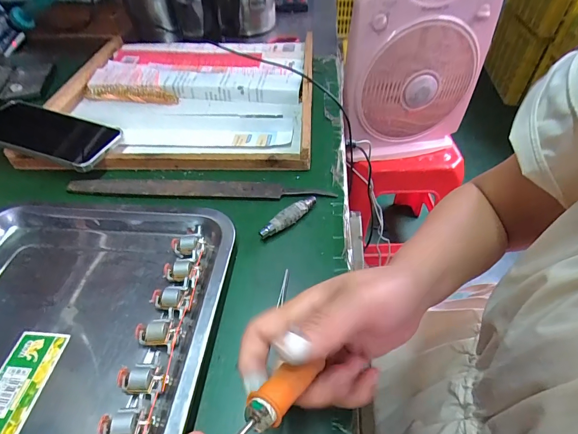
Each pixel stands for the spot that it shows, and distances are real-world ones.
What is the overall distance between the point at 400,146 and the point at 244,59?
0.542 m

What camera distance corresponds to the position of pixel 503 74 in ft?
5.800

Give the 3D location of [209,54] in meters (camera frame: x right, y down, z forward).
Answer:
(-0.139, -0.285, 0.593)

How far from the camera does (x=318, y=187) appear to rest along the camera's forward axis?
0.377 metres

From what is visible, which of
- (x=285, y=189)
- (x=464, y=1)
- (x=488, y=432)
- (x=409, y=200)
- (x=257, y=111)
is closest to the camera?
(x=488, y=432)

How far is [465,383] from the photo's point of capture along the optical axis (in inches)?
12.58

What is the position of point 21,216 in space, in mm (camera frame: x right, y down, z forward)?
(-276, 0, 349)

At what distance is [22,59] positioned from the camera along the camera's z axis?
27.60 inches

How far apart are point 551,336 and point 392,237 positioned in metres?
1.171

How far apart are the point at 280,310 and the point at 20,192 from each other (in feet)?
1.602

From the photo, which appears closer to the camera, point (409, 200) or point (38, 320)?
point (38, 320)

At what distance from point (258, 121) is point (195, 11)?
1.470ft

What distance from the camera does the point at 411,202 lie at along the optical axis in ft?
4.455

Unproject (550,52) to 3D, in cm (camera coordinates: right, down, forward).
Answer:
(115.1, -72.1, 148.9)

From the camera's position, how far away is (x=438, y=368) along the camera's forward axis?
0.371 meters

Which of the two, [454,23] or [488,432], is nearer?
[488,432]

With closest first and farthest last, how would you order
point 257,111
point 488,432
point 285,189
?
point 488,432 → point 285,189 → point 257,111

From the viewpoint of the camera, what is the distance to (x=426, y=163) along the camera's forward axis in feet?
2.961

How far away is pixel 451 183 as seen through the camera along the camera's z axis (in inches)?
35.66

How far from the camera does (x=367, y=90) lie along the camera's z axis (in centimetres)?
74.1

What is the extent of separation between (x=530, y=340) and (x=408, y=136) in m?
0.753

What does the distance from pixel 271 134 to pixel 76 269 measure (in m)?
0.269

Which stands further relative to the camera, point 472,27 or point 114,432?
point 472,27
